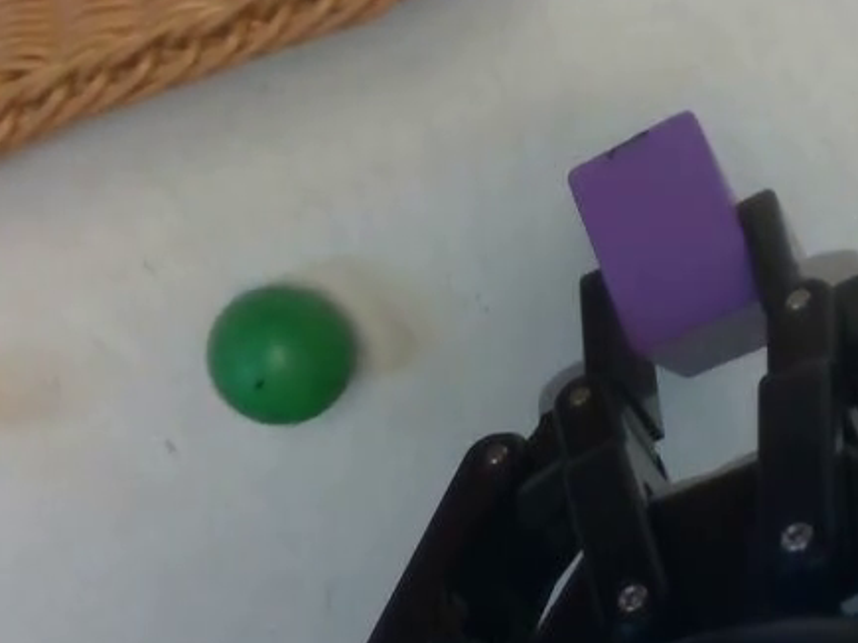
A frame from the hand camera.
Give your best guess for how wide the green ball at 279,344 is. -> Around 0.044 meters, I'd say.
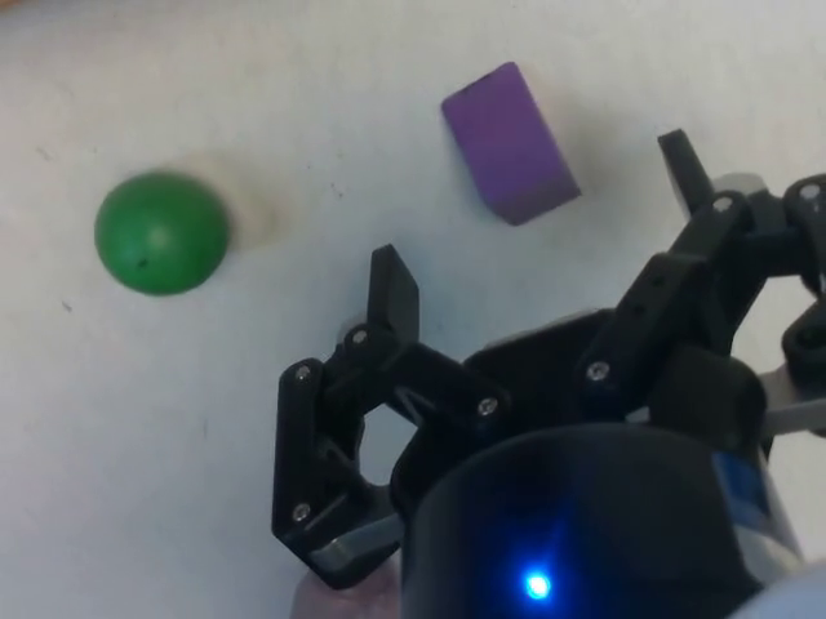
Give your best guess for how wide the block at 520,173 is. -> Around 0.028 meters, I'd say.
